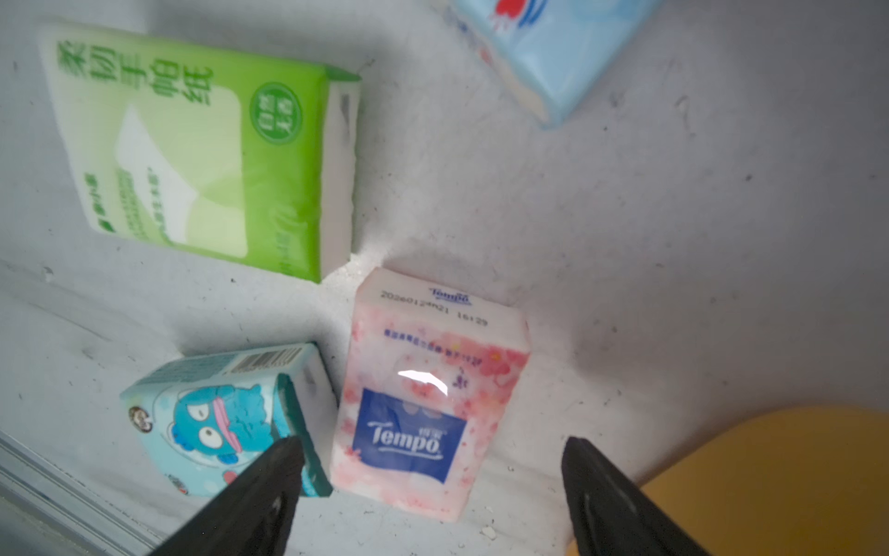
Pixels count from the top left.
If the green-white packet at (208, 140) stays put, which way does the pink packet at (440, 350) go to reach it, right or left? left
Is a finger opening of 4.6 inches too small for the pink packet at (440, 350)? no
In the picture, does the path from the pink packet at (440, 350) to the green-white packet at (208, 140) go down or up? up
